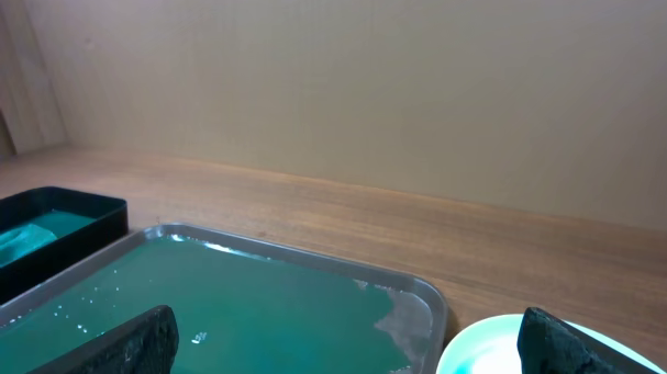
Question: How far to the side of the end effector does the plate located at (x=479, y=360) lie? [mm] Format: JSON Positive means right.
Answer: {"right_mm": 108}

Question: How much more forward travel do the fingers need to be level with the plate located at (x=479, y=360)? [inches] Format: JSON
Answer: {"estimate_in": 5.5}

